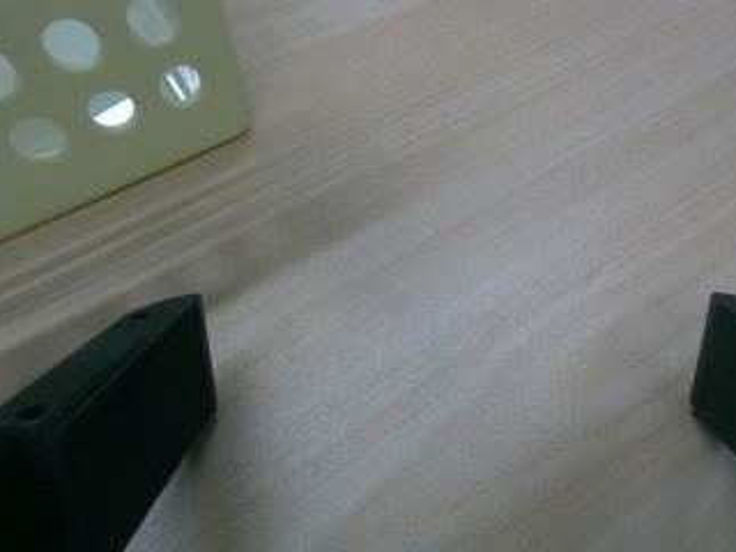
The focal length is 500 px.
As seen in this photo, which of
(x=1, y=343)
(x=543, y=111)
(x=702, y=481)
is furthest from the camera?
(x=543, y=111)

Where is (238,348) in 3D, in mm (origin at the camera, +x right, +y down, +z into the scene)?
(-26, 15, 104)

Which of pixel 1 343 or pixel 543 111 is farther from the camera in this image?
pixel 543 111

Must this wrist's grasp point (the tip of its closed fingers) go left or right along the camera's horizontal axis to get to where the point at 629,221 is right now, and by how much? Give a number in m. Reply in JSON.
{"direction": "right", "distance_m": 0.043}

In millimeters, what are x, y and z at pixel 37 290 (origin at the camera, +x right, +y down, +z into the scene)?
(-71, 3, 114)

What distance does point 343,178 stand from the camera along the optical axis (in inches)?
4.97

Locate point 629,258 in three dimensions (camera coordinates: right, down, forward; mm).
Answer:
(59, -4, 109)

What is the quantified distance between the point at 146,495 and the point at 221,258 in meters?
0.057

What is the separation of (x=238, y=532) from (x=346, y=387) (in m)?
0.030

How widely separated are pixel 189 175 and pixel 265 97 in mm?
33

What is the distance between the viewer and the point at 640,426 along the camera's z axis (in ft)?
0.294

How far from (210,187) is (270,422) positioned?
2.44 inches

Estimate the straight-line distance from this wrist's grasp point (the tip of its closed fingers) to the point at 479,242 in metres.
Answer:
0.017

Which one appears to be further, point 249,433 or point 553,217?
point 553,217

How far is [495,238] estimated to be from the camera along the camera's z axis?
0.114 meters

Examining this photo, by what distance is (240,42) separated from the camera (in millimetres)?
158

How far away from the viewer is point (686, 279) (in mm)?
105

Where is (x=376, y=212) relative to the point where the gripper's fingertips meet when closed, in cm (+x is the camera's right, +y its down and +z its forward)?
(-1.7, -2.3, 0.8)

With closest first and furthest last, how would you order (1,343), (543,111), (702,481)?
1. (702,481)
2. (1,343)
3. (543,111)

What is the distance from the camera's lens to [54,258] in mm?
118

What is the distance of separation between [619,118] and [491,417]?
3.65 inches

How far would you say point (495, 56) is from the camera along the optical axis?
0.148 metres

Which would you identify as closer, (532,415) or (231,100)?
(532,415)

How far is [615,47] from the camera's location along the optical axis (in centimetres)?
14.8

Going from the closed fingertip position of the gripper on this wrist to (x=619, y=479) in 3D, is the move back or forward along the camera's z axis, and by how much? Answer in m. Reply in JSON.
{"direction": "back", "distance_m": 0.027}

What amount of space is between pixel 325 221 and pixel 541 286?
5.2 cm

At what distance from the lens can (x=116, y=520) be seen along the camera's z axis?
6.4cm
